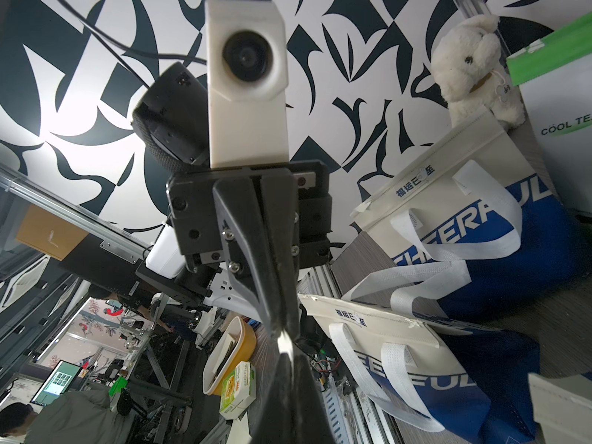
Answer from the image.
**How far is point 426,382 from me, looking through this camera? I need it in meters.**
I'd estimate 0.252 meters.

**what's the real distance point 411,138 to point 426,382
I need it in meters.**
Estimated: 0.657 meters.

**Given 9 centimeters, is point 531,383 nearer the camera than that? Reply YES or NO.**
NO

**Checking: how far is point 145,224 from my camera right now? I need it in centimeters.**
73.1 centimeters.

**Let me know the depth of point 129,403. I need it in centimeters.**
The depth is 195.9 centimeters.

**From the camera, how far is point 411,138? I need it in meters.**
0.737 meters, roughly.

